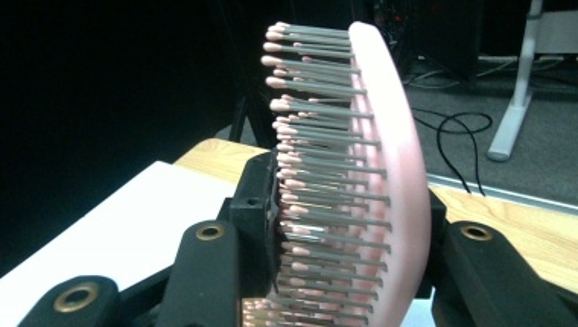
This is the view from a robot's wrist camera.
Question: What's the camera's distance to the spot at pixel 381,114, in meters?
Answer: 0.066

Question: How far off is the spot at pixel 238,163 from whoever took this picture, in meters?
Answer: 0.477

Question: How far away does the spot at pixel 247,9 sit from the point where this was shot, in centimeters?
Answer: 129.1

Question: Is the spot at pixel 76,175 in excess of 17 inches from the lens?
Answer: yes

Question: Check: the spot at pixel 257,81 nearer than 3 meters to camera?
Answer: yes

